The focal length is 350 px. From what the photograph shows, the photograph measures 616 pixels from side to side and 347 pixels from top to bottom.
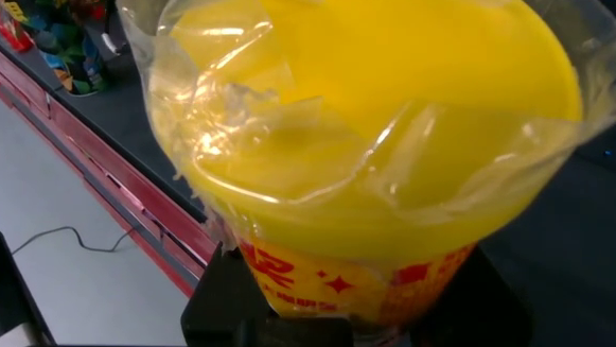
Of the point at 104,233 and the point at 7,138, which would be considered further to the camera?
the point at 7,138

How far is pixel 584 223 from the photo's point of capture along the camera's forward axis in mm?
305

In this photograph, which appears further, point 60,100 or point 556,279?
point 60,100

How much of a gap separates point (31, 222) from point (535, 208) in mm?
1772

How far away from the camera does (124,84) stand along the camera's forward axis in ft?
1.68

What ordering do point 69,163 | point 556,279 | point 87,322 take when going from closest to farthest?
point 556,279 < point 87,322 < point 69,163

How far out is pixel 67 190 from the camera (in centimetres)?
152.1

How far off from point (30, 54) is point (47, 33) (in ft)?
0.78

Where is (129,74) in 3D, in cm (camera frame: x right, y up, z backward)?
(-26.7, 14.8, -52.4)

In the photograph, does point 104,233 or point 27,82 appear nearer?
point 27,82

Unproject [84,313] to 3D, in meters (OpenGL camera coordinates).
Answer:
(-0.776, -0.486, -1.225)

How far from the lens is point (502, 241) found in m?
0.30

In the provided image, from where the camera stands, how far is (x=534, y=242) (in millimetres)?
298

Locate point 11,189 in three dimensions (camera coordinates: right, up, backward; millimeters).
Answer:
(-1329, -71, -1572)

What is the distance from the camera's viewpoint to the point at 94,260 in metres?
1.33

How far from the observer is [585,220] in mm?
307

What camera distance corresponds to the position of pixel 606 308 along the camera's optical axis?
0.856ft

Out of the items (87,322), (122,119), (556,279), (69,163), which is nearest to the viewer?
(556,279)

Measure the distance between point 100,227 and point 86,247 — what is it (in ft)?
0.28

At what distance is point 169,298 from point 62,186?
0.79 meters

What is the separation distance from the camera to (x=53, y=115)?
0.52 m

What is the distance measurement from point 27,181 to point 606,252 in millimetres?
1992

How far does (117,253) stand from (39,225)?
40.4cm
